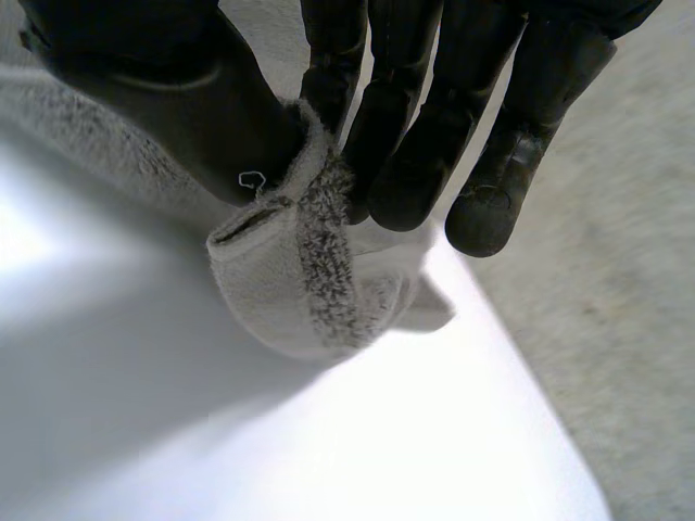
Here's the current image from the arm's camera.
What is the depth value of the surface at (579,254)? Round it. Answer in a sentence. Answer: From where the picture was taken, the surface at (579,254) is about 54 centimeters away.
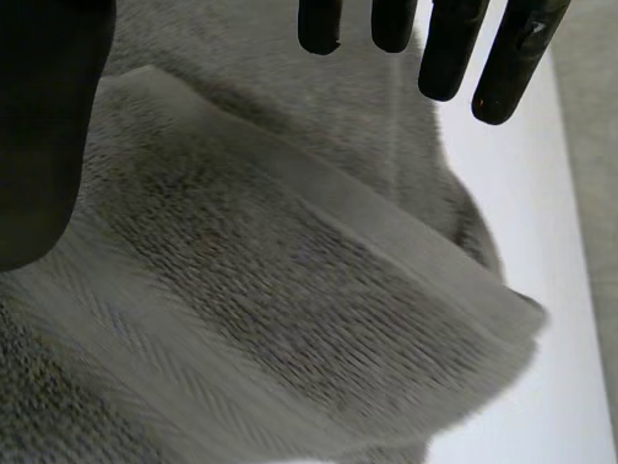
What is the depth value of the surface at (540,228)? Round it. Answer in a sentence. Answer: From where the picture was taken, the surface at (540,228) is about 55 centimeters away.
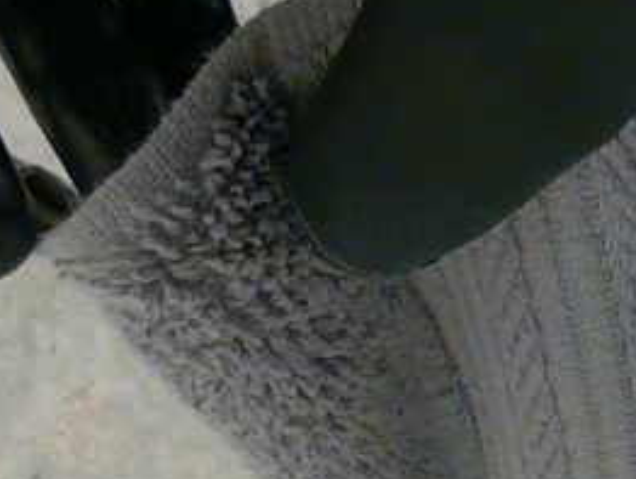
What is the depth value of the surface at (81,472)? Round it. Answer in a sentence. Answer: From where the picture was taken, the surface at (81,472) is about 70 centimeters away.
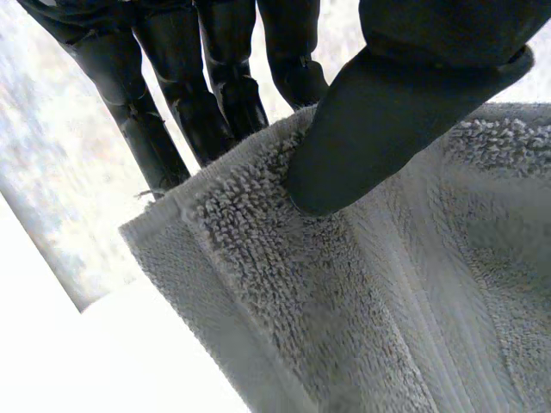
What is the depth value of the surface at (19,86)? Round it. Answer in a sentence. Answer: From where the picture was taken, the surface at (19,86) is about 54 centimeters away.
